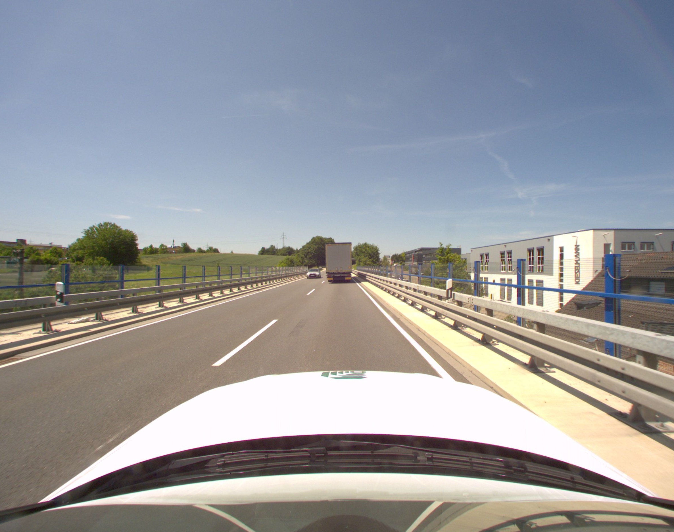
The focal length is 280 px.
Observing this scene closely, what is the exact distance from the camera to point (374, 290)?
1740 cm

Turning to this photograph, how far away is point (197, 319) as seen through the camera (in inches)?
351

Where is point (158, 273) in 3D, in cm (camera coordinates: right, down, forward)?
(-778, 34, 1211)

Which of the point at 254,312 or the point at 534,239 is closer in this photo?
the point at 254,312

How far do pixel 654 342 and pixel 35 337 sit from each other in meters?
10.3

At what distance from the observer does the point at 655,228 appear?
147ft

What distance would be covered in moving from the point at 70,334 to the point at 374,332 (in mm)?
7179

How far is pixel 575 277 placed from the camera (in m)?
48.9

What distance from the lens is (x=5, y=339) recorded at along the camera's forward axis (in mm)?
6016

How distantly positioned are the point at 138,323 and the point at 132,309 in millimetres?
1404

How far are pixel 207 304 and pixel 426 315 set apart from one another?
31.4 feet

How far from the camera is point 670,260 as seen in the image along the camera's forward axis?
2037 centimetres

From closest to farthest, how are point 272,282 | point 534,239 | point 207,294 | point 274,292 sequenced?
1. point 207,294
2. point 274,292
3. point 272,282
4. point 534,239

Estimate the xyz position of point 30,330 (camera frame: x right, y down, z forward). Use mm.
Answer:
(-7435, 1548, 6764)

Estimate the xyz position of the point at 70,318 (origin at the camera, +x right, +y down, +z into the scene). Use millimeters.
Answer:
(-6492, 1267, 6763)

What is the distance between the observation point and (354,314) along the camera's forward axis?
9.27 m

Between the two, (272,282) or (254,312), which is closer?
(254,312)

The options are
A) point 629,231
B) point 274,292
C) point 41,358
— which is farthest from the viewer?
point 629,231

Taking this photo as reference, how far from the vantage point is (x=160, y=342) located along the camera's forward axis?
605 cm

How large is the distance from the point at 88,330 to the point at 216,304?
549 cm

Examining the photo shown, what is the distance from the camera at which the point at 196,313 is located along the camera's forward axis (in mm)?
10243

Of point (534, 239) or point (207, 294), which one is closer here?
point (207, 294)

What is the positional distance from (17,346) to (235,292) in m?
12.0
